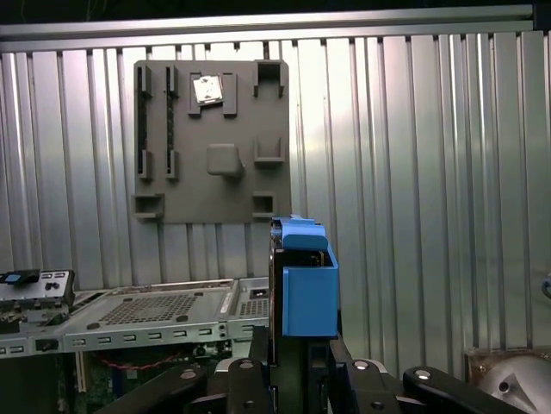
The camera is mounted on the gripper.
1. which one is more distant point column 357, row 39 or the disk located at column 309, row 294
Point column 357, row 39, by depth.
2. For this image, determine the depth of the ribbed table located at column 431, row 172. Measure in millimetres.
Looks like 478 mm.
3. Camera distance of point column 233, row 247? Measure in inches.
Close to 18.4 in.
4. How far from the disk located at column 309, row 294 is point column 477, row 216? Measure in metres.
About 0.457 m apart.
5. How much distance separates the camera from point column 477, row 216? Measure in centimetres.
Somewhere near 48.2 cm.
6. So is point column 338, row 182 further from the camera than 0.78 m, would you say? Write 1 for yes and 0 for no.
0
